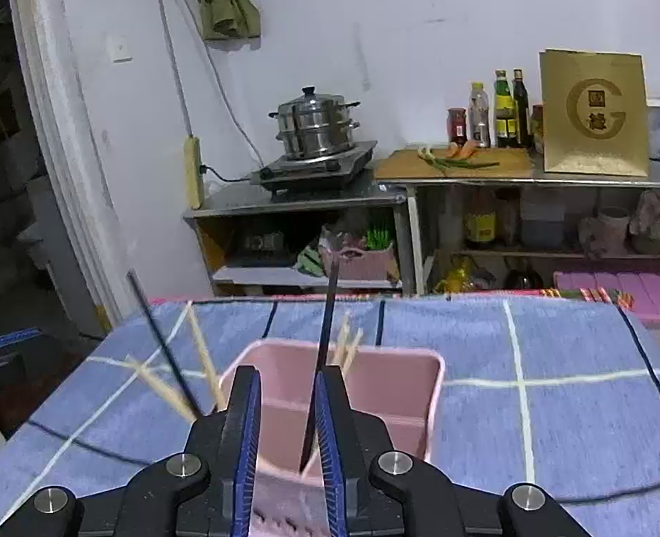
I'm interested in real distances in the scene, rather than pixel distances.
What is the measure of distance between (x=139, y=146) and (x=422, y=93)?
3.224 ft

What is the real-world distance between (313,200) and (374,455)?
1178 mm

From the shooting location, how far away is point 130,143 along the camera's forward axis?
118.0cm

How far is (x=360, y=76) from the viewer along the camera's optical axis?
1.503 m

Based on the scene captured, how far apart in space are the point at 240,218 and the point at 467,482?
4.462 feet

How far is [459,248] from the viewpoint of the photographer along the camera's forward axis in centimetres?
149.8

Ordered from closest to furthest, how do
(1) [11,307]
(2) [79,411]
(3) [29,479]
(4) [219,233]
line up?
(3) [29,479]
(2) [79,411]
(4) [219,233]
(1) [11,307]

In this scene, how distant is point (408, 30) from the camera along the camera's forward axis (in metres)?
1.367

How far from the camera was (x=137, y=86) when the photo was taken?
3.878ft

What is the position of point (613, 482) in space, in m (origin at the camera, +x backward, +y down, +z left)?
(-0.277, 0.176, -0.245)

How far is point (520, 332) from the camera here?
0.495m

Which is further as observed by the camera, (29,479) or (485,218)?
(485,218)

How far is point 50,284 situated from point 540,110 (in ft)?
10.456

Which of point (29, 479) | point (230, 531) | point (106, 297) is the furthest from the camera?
point (106, 297)

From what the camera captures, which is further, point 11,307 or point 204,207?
point 11,307

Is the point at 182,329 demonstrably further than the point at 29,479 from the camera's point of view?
Yes

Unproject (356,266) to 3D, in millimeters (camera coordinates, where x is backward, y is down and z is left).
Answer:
(-1311, -7, -81)

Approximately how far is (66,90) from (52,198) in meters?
0.777

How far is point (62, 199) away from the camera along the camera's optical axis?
1.176 metres

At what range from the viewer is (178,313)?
2.207 ft

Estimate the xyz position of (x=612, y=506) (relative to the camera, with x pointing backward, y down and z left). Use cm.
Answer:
(-25.6, 18.7, -23.4)

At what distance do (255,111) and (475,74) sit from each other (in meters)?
0.891

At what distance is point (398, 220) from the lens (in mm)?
1193
